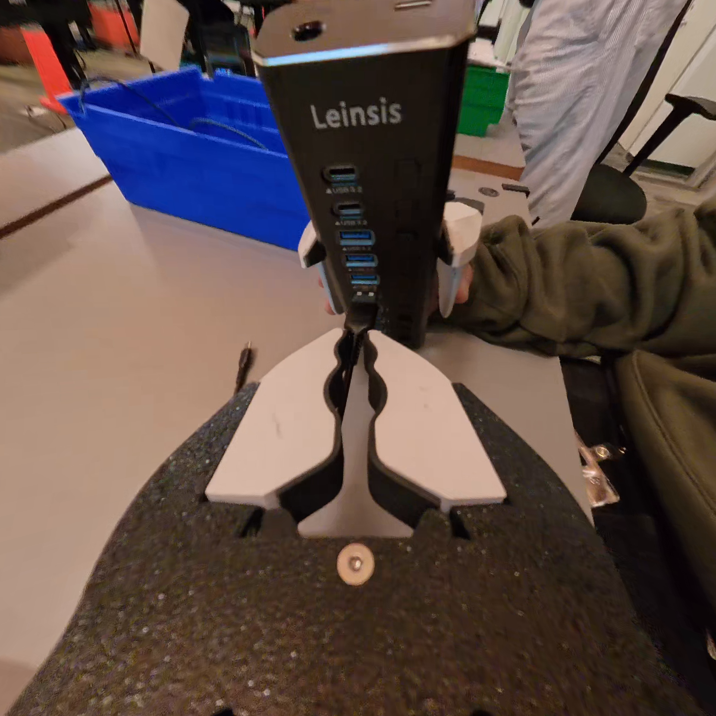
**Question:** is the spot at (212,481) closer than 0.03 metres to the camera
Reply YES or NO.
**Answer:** NO

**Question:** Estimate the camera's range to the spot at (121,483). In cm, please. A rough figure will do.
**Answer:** About 19 centimetres.

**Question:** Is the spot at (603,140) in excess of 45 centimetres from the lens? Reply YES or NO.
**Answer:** YES

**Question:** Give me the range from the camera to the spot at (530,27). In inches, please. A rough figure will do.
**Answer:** Its depth is about 28 inches.

